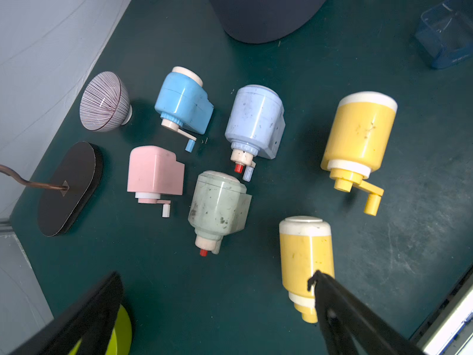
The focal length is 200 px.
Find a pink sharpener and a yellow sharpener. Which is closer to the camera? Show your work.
Pink sharpener: pixel (155, 176), depth ≈ 27.1 cm
Yellow sharpener: pixel (366, 111), depth ≈ 17.4 cm
Compare the depths: 17.4 < 27.1
Closer: yellow sharpener
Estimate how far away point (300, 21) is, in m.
0.288
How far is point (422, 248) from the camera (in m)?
0.207
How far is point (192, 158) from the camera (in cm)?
33.9
